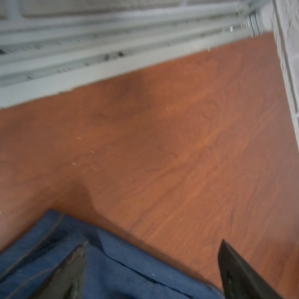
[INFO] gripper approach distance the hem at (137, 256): 0.064 m.
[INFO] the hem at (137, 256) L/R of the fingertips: Left.
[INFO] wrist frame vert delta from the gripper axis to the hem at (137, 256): Down 0.100 m.
